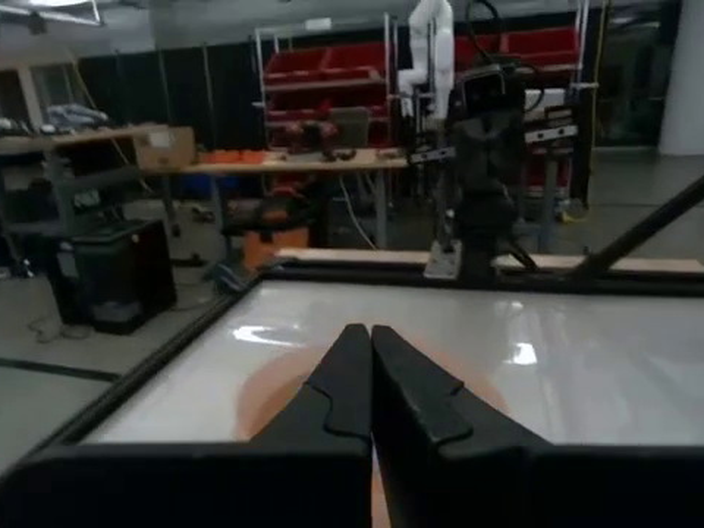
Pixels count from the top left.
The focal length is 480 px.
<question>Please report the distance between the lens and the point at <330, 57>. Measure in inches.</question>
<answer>142 in.</answer>
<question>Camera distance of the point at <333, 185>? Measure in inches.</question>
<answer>126 in.</answer>
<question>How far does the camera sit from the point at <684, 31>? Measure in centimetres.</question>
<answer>403 cm.</answer>
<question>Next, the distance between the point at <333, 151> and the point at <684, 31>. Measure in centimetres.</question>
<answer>331 cm.</answer>
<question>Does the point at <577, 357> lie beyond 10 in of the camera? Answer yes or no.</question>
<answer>Yes.</answer>
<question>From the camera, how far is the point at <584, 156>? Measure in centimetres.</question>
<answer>345 cm.</answer>
